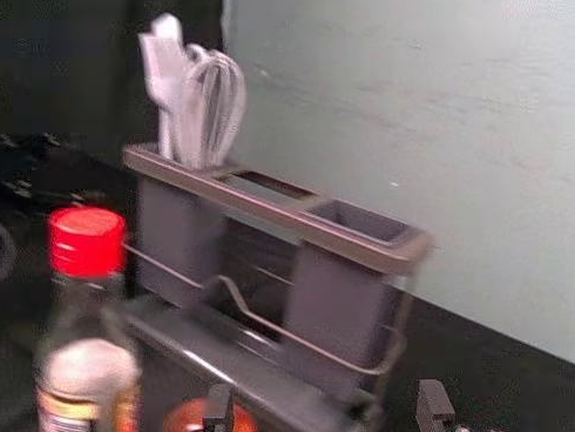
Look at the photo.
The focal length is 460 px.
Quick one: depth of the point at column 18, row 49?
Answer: 77.3 cm
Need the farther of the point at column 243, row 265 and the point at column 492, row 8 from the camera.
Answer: the point at column 492, row 8
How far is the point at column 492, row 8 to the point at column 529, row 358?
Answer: 52.2 cm
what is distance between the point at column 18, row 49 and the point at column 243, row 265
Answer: 55.8 cm
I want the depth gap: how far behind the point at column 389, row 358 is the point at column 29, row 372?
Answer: 5.1 cm
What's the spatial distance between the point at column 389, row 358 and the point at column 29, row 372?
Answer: 26.7 cm
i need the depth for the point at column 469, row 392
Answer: 40.4 cm
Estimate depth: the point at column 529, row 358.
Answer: 45.9 cm
